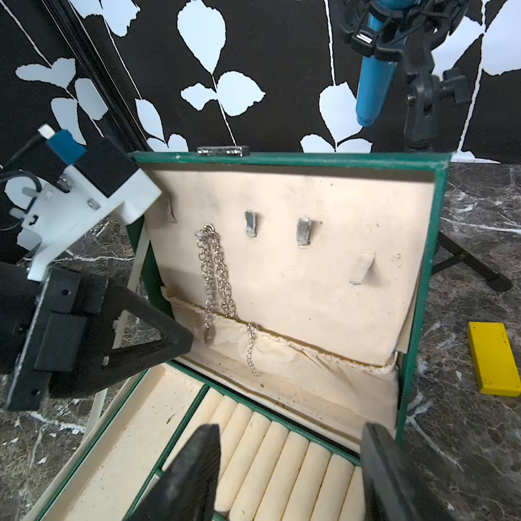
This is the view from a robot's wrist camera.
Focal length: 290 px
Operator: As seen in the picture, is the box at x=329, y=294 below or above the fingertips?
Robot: Above
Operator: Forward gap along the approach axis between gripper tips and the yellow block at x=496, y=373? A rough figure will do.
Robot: Approximately 12 cm
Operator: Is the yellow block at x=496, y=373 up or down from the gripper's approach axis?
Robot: Down
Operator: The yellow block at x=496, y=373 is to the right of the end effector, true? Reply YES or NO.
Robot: YES
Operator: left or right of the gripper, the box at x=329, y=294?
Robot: Right
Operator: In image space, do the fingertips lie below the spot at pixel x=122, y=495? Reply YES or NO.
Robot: NO
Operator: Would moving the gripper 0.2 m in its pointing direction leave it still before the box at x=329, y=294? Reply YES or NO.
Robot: NO
